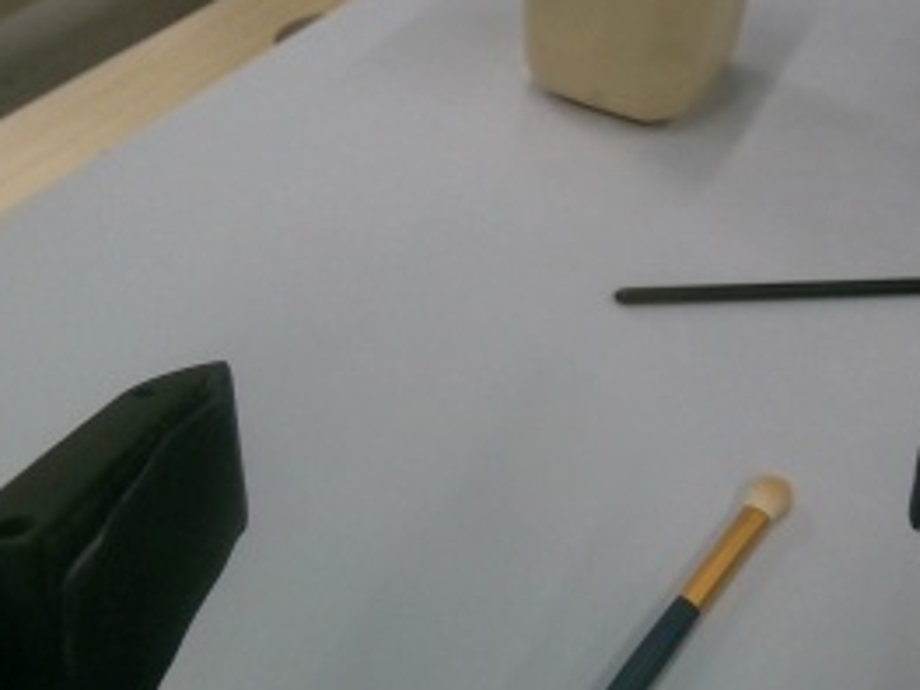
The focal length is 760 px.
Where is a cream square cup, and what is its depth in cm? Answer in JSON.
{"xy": [638, 8], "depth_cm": 29.3}
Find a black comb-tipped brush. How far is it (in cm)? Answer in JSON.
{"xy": [851, 288], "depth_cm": 27.0}
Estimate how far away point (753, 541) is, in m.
0.21
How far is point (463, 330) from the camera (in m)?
0.27
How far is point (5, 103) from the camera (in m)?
1.49
